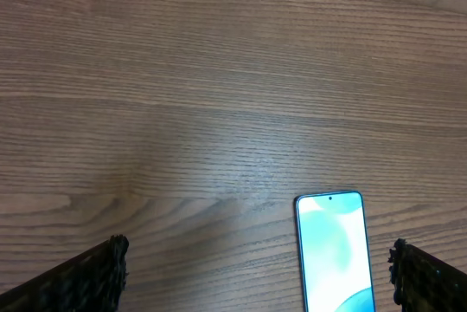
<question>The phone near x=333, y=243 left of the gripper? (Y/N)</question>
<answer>N.</answer>
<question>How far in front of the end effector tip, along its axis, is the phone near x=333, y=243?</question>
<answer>I'd say 0.147 m.</answer>
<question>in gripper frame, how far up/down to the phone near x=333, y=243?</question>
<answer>Move the gripper 0.134 m down.</answer>
